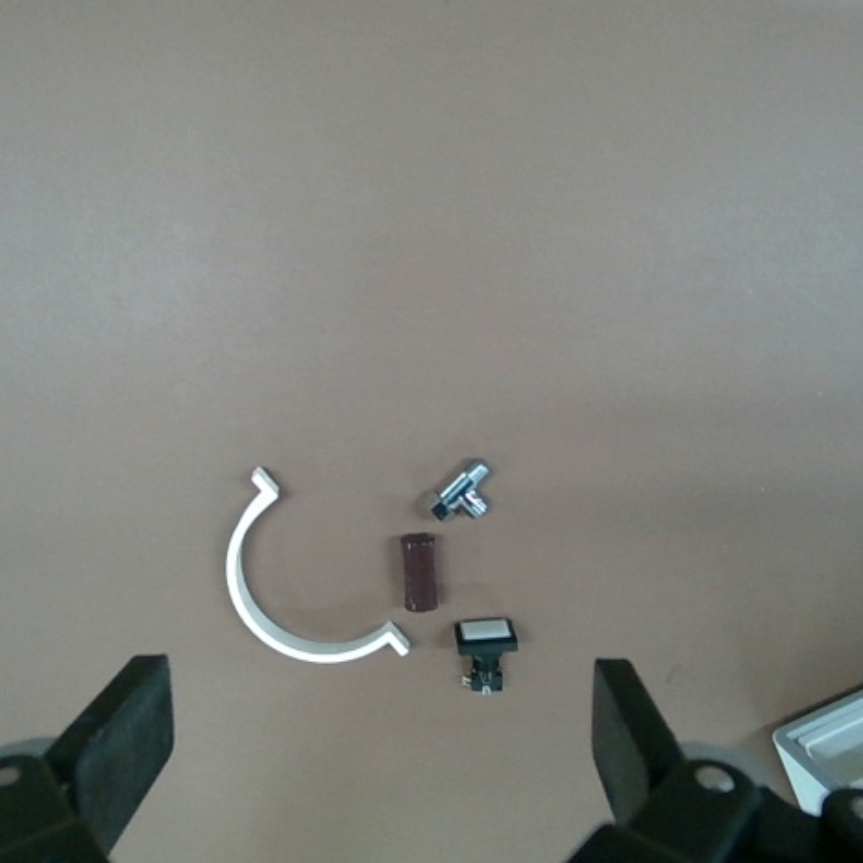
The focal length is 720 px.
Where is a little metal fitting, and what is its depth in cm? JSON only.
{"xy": [461, 494], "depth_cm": 59.4}
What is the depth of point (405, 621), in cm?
62.4
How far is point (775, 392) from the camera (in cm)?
61.7
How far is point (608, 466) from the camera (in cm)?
61.7
